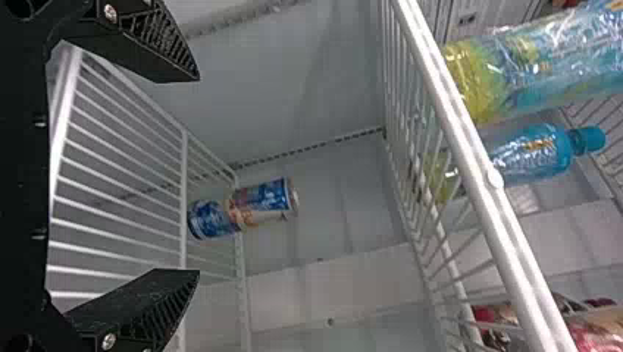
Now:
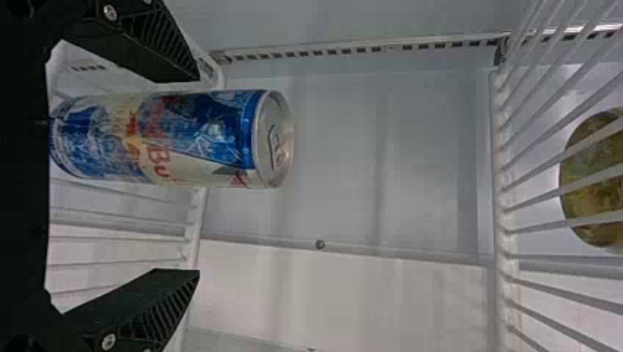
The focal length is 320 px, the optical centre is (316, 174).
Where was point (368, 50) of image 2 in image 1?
[318, 146]
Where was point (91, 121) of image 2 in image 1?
[210, 208]
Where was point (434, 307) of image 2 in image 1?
[389, 271]
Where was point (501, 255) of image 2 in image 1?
[412, 232]
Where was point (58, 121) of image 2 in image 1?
[192, 212]
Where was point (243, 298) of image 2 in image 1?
[282, 303]
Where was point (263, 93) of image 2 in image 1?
[284, 178]
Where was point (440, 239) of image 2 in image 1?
[385, 237]
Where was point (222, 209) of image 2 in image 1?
[254, 256]
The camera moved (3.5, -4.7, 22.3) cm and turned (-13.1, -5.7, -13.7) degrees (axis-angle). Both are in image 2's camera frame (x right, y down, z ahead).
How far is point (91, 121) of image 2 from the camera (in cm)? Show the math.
In image 1: (210, 208)
Lens distortion: small
Corrected for the turn = (210, 208) rotated by (13.1, 5.7, 13.7) degrees = (247, 113)
Shift in x = 247 - 91 = 156 px
Pixels from centre = 247 - 316 = -69 px
Depth = (focal length × move right - pixels from centre × move ahead) / shift = (320 × 3.5 - (-69) × 22.3) / 156 = (1120 - (-1538.7)) / 156 = 2658.7 / 156 = 17.0 cm
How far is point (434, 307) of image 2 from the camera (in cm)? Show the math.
In image 1: (389, 271)
Lens distortion: small
Corrected for the turn = (389, 271) rotated by (13.1, 5.7, 13.7) degrees = (403, 215)
Shift in y = 215 - 307 = -92 px
Pixels from centre = 215 - 174 = 41 px
Depth = (focal length × move down - pixels from centre × move ahead) / shift = (320 × (-4.7) - 41 × 22.3) / (-92) = (-1504 - 914.3) / (-92) = -2418.3 / (-92) = 26.3 cm
